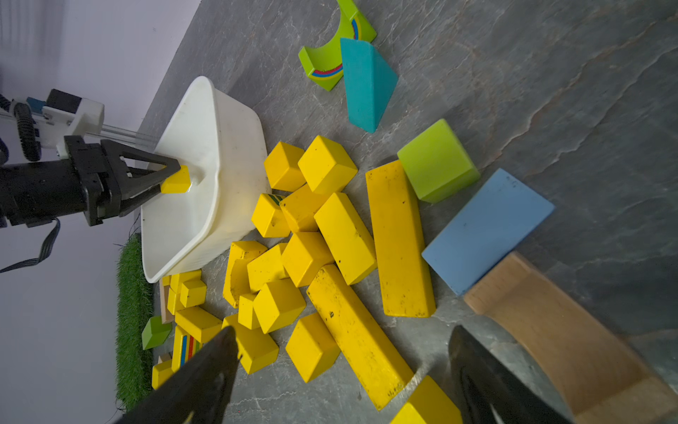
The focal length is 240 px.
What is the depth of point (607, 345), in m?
0.093
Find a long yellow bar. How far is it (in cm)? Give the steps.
Position in the image: (361, 338)
Edges: (340, 347), (375, 321)
Size in the image = sqrt((375 - 340)^2 + (347 - 321)^2) = 44 px
Actual size: about 3.2 cm
Distance = focal length * actual size / size in the image = 240 * 3.2 / 44 = 17.5 cm
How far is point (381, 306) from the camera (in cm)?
17.1
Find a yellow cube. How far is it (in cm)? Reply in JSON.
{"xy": [177, 181], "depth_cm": 31.3}
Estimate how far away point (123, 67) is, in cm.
55.0
